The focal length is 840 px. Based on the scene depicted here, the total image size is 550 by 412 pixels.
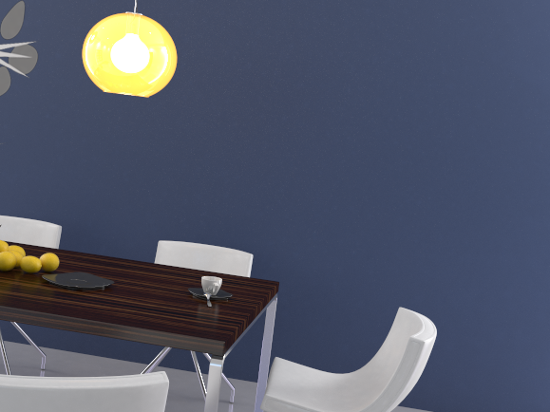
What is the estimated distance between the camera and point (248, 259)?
14.3ft

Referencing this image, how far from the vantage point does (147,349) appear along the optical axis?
4.93 metres

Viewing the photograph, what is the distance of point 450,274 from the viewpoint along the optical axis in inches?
182

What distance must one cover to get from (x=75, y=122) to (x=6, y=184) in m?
0.56

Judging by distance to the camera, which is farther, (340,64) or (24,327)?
(24,327)

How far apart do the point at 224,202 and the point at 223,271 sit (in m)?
0.53

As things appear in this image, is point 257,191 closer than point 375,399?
No

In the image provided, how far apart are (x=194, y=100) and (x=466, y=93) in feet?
4.96

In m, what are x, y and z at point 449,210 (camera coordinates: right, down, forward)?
(0.96, 0.02, 4.59)

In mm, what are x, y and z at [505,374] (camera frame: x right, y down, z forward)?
(1265, 923, 4612)

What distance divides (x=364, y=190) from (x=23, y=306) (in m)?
2.30

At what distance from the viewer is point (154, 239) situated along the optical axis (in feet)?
16.0

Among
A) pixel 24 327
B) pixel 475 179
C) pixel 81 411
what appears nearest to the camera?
pixel 81 411

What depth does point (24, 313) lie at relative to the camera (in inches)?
110

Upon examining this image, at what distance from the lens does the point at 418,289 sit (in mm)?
4653

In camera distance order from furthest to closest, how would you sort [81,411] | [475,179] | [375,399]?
[475,179]
[375,399]
[81,411]

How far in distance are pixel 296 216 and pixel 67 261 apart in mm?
1479

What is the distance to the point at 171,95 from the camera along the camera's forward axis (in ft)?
15.7

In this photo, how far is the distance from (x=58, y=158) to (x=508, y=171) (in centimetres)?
256

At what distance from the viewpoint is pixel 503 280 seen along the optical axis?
457 cm

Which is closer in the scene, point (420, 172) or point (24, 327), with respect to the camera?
point (420, 172)

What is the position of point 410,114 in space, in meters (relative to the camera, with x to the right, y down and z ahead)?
(0.74, -0.50, 4.58)

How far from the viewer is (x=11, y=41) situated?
491 centimetres
